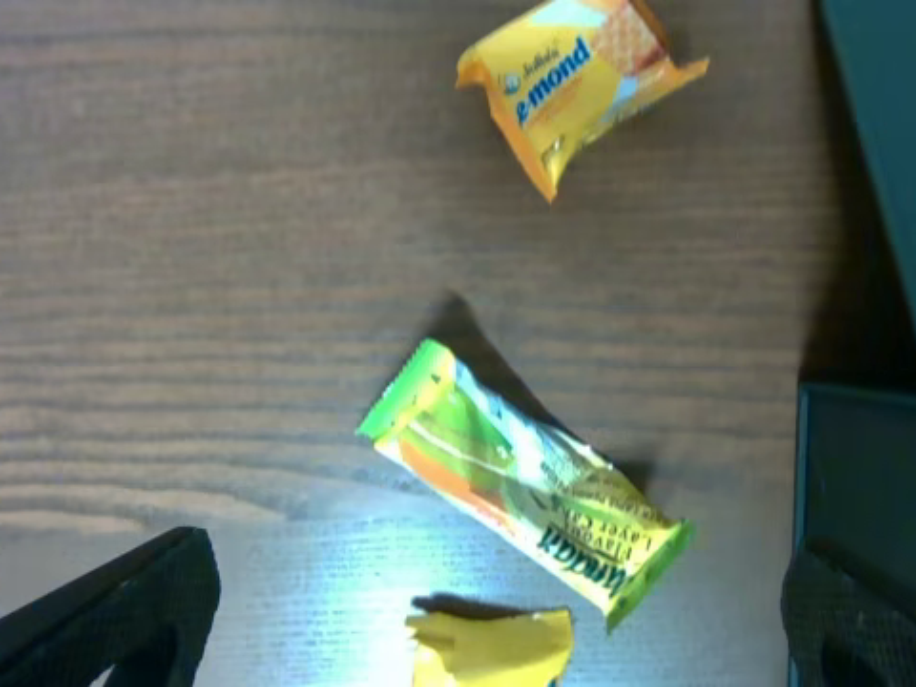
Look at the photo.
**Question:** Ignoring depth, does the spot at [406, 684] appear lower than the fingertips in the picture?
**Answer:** Yes.

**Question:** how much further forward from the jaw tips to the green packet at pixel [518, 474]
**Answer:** 11.2cm or so.

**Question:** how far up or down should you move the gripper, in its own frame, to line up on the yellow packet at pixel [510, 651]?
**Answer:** It's 13.4cm down.

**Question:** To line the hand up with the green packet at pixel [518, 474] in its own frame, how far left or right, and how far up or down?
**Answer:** The gripper should go 0.9cm right and 7.0cm down.

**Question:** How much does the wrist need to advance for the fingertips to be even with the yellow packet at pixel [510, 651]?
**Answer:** 8.7cm from the fingertips.

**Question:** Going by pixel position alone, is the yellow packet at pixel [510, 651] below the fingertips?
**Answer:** Yes.

